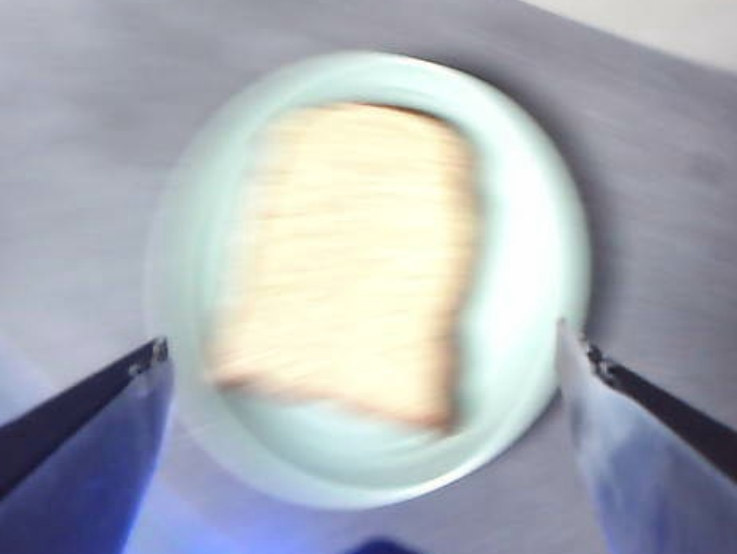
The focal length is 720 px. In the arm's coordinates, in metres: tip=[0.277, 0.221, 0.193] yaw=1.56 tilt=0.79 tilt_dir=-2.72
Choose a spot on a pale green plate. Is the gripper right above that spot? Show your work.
Pale green plate: at (511, 355)
Going straight down, the gripper lands at: (538, 419)
Offset right in the picture ≈ -0.009 m
Offset up in the picture ≈ 0.025 m
Picture right, in the arm's axes = (cos(yaw), sin(yaw)) = (cos(1.56), sin(1.56)) = (0.011, 1.000)
Picture up, in the arm's axes = (-sin(yaw), cos(yaw)) = (-1.000, 0.011)
Move = offset right × picture right + offset up × picture up = -0.009 × (0.011, 1.000) + 0.025 × (-1.000, 0.011) = (-0.025, -0.009) m
New position = tip + move = (0.277, 0.221) + (-0.025, -0.009) = (0.252, 0.212) m
Length of the move = √((-0.025)² + (-0.009)²) = 0.027 m
Lined up (within 0.02 m)? 0.027 ≥ 0.02, so no
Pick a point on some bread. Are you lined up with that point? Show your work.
Bread: at (354, 253)
Going straight down, the gripper lands at: (538, 419)
Offset right in the picture ≈ -0.073 m
Offset up in the picture ≈ 0.070 m
Picture right, in the arm's axes = (cos(yaw), sin(yaw)) = (cos(1.56), sin(1.56)) = (0.011, 1.000)
Picture up, in the arm's axes = (-sin(yaw), cos(yaw)) = (-1.000, 0.011)
Move = offset right × picture right + offset up × picture up = -0.073 × (0.011, 1.000) + 0.070 × (-1.000, 0.011) = (-0.071, -0.072) m
New position = tip + move = (0.277, 0.221) + (-0.071, -0.072) = (0.206, 0.149) m
Length of the move = √((-0.071)² + (-0.072)²) = 0.101 m
Lined up (within 0.02 m)? 0.101 ≥ 0.02, so no
